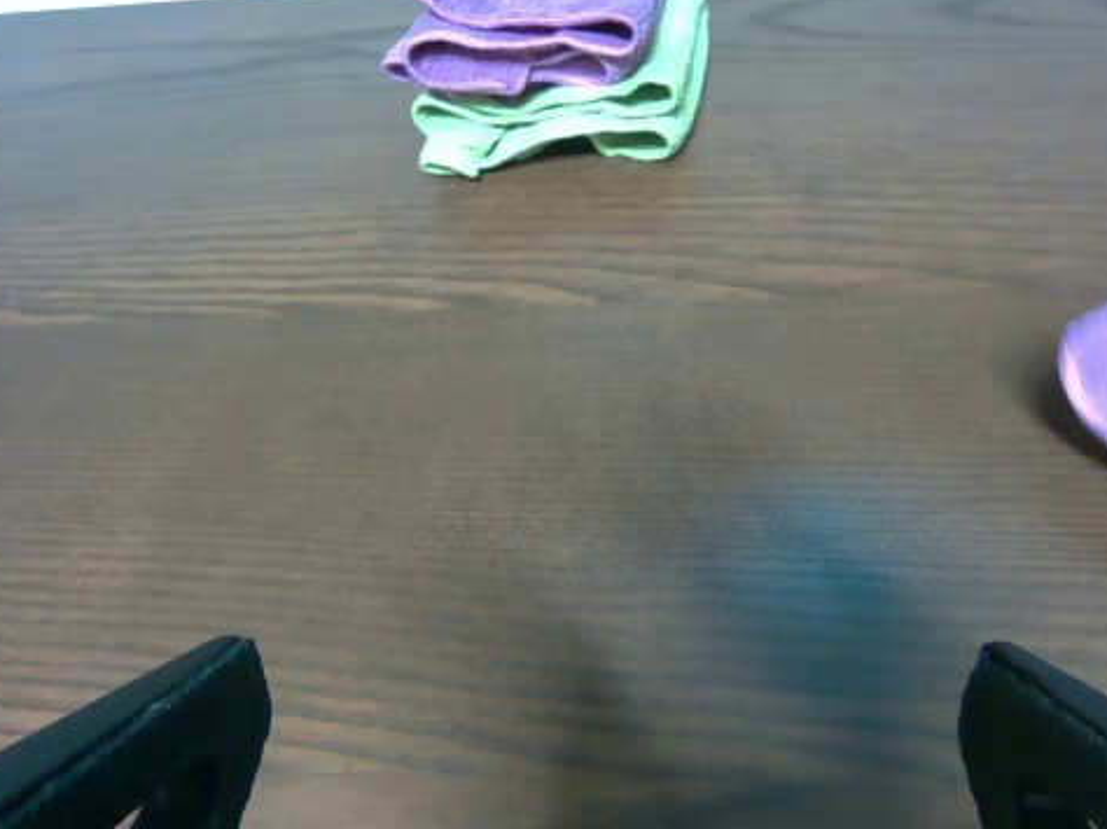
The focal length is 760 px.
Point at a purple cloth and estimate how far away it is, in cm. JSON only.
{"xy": [503, 38], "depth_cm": 34.6}
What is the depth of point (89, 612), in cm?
24.1
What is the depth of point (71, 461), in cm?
28.3
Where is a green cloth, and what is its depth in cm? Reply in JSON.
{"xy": [634, 115], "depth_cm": 36.0}
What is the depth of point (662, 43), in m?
0.37
